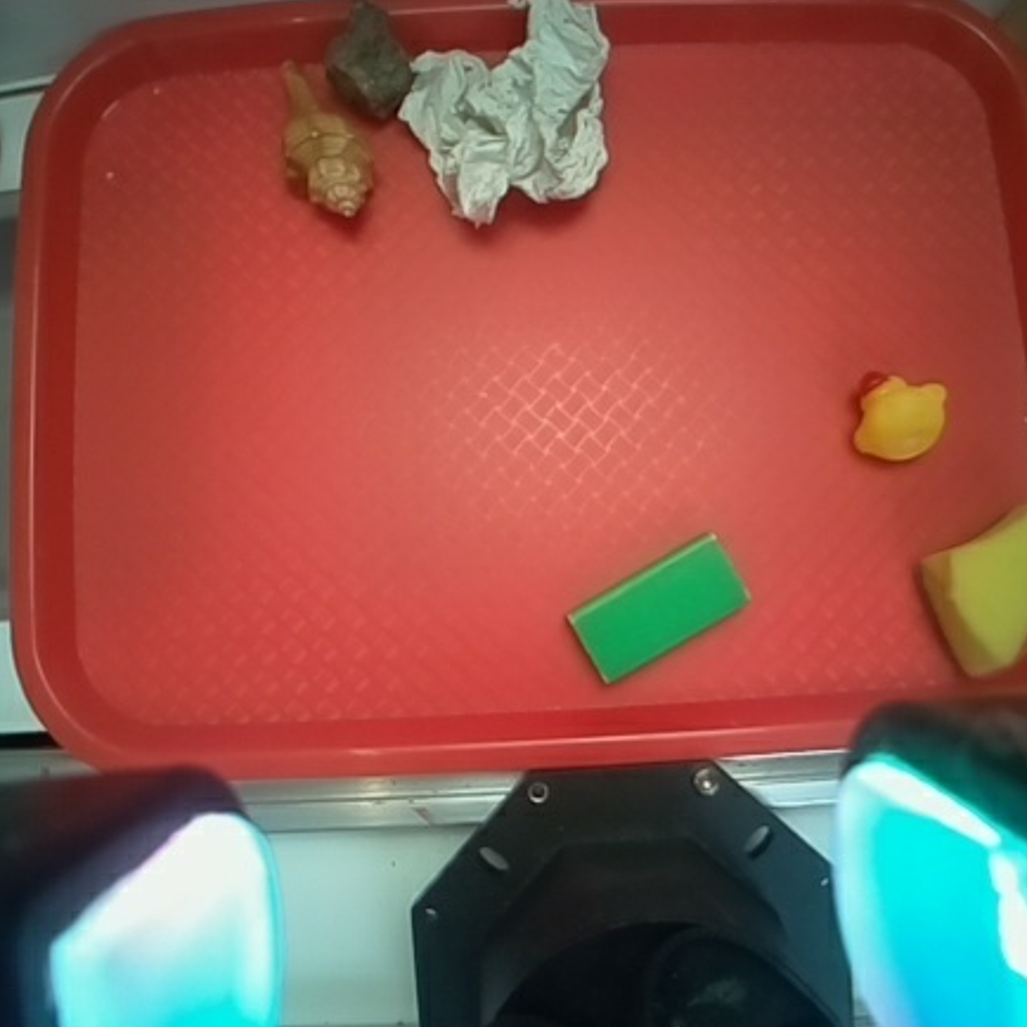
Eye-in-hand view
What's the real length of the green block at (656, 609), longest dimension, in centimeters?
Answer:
Around 6.3 cm, longest side.
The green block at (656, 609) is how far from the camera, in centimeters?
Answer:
I'd estimate 28.3 cm.
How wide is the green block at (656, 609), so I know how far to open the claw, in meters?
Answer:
Something like 0.030 m.
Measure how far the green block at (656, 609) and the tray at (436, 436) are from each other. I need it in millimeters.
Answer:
About 105 mm apart.
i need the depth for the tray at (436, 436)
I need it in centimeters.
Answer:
29.6 cm, roughly.
